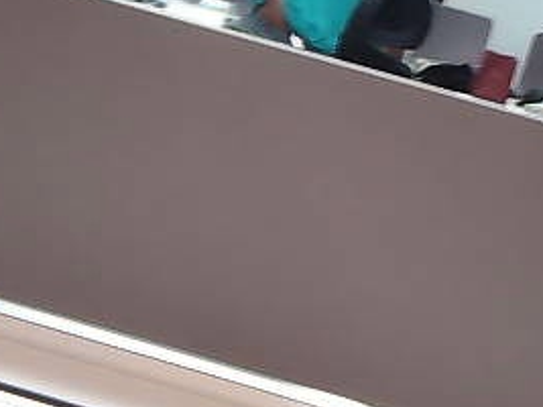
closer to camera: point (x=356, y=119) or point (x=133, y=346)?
Point (x=356, y=119)

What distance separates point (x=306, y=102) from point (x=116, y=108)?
About 180mm

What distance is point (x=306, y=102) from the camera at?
About 847mm

